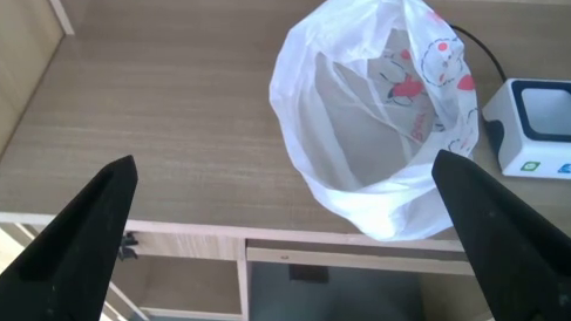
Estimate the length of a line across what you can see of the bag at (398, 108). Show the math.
Physical size ≈ 23.9 cm
Edge pixels: (287, 147), (473, 82)
Size in pixels = √((473 − 287)² + (147 − 82)²) = 197 px
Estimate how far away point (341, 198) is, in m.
0.383
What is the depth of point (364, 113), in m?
0.530
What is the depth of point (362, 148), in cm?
49.6
